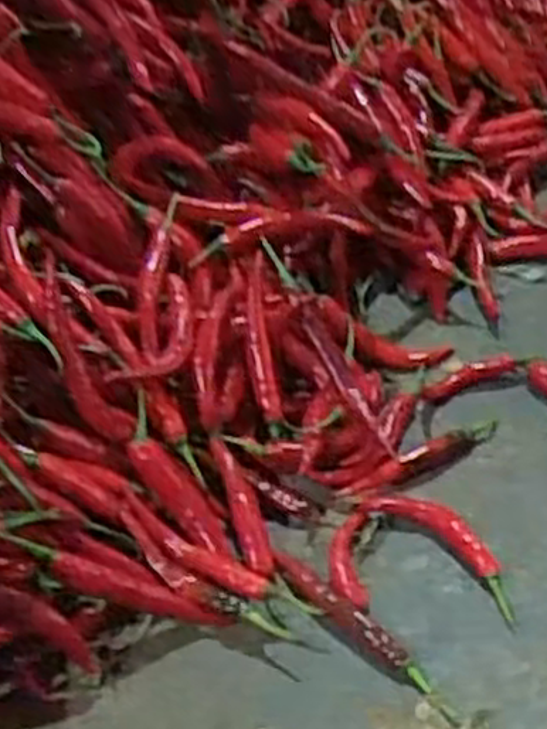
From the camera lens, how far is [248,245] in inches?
33.24

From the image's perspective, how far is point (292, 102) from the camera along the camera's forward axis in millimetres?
920

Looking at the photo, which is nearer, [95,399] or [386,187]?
[95,399]

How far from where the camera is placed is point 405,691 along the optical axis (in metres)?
0.641

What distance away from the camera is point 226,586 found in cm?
68.9

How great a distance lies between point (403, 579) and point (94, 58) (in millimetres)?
449

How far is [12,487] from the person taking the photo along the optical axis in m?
0.681

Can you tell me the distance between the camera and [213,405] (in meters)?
0.791

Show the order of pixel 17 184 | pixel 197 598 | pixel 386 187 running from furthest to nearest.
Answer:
pixel 386 187 > pixel 17 184 > pixel 197 598

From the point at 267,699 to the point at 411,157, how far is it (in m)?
0.488

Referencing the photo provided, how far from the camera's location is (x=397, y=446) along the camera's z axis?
2.569ft

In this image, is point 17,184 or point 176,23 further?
point 176,23

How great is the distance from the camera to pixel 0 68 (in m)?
0.792

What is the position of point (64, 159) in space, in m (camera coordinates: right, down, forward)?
(-0.142, -0.138, 0.805)

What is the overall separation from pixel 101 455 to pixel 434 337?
29.1cm

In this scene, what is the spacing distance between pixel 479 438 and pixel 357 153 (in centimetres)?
26.1

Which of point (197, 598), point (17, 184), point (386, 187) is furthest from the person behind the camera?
point (386, 187)

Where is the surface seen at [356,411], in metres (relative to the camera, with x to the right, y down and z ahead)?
(0.060, 0.034, 0.775)

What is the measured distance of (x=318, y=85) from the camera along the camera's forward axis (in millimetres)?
925

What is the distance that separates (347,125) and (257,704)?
487 mm

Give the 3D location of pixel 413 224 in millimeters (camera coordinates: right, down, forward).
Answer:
(118, -115, 912)

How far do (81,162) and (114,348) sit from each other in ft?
0.466
